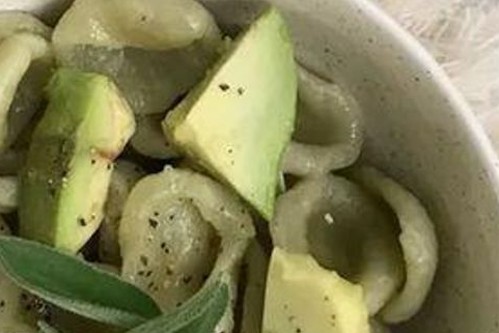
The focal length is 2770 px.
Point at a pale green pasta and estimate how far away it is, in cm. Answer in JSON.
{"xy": [342, 234], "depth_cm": 53.3}
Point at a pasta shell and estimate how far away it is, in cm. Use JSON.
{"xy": [139, 39], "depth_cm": 52.6}
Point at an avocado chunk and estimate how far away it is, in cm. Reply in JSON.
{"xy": [243, 113], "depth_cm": 50.5}
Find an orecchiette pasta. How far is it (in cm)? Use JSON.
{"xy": [183, 240], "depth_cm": 52.1}
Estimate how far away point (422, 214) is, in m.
0.528
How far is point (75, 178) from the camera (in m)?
0.503
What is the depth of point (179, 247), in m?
0.521
